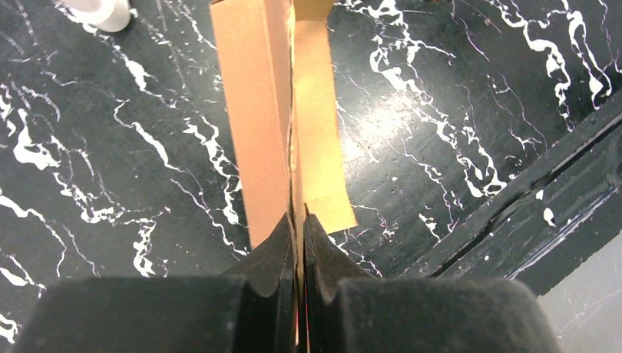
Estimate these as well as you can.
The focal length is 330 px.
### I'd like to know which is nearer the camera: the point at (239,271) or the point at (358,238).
The point at (239,271) is closer to the camera.

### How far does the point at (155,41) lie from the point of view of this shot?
I'd say 30.3 cm.

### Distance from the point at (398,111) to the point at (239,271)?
Estimated: 30.4 cm.

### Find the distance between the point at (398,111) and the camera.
Maybe 34.9 cm.

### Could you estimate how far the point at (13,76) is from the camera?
I'd estimate 29.2 cm.

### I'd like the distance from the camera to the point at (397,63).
33.9 cm from the camera.

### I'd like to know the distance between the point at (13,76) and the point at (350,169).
My estimate is 32.7 cm.

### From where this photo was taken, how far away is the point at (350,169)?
Somewhere near 35.4 cm.

